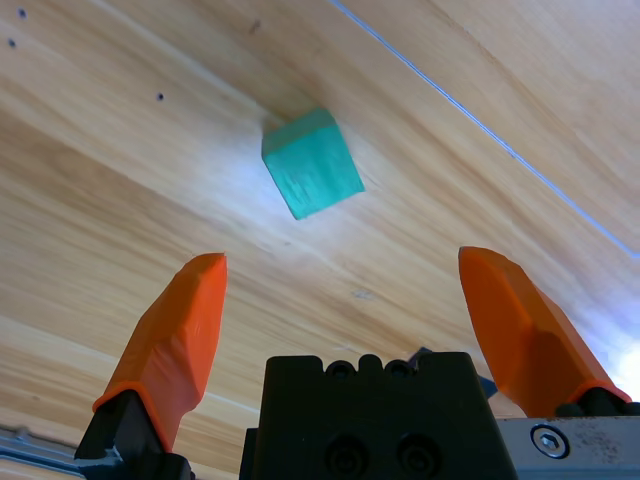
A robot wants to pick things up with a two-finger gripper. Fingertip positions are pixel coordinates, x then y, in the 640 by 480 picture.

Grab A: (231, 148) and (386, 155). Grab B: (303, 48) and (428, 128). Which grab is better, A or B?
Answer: A

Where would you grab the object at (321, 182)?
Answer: [[261, 180], [360, 132]]

